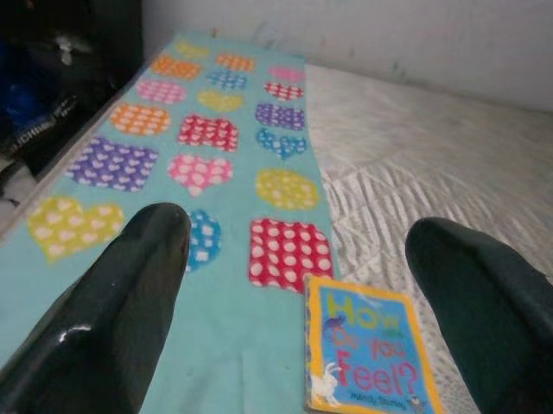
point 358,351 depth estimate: 18 inches
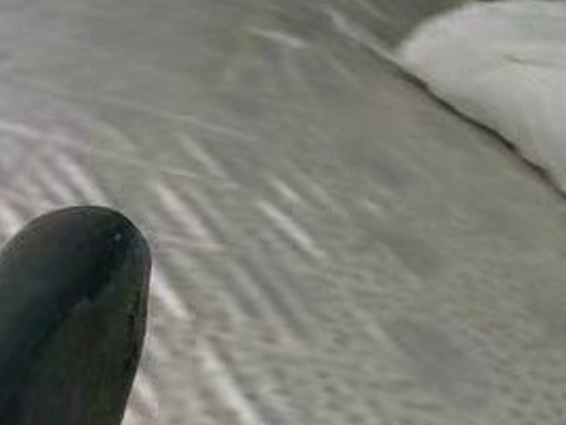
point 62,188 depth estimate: 30 inches
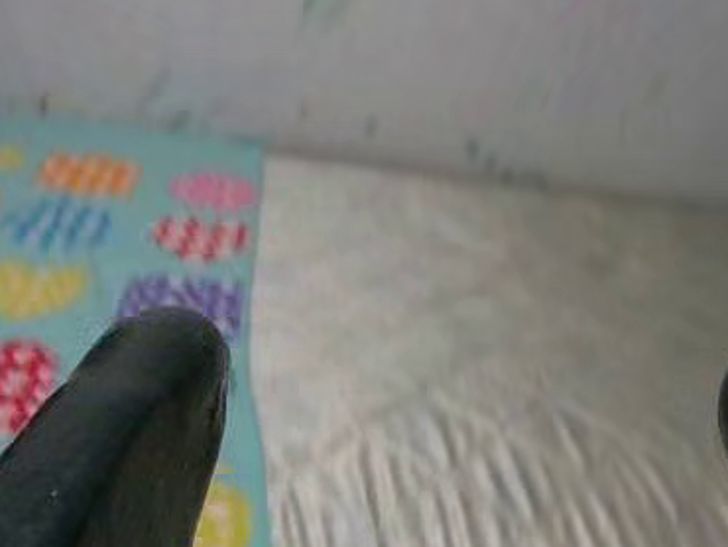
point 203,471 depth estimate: 4 inches
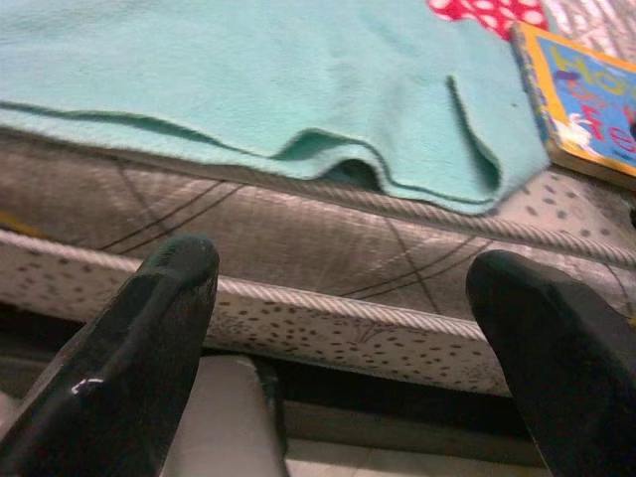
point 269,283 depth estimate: 10 inches
